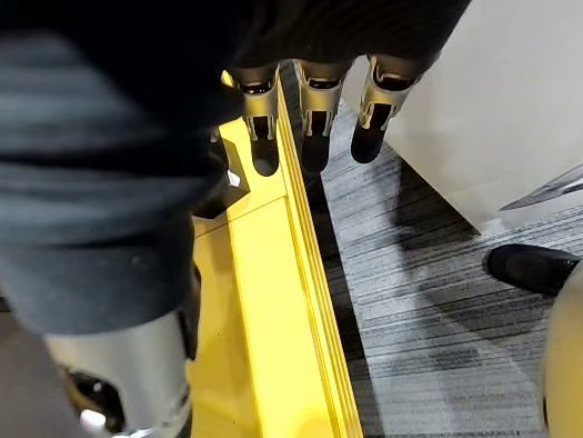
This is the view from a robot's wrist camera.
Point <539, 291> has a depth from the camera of 46 cm.
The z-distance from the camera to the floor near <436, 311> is 55 cm.
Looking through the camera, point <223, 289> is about 44 cm away.
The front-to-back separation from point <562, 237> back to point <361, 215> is 17 cm.
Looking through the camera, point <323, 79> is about 12 cm away.
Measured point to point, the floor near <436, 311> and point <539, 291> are 14 cm apart.
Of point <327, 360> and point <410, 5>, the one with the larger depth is point <327, 360>.
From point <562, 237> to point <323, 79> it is 52 cm.
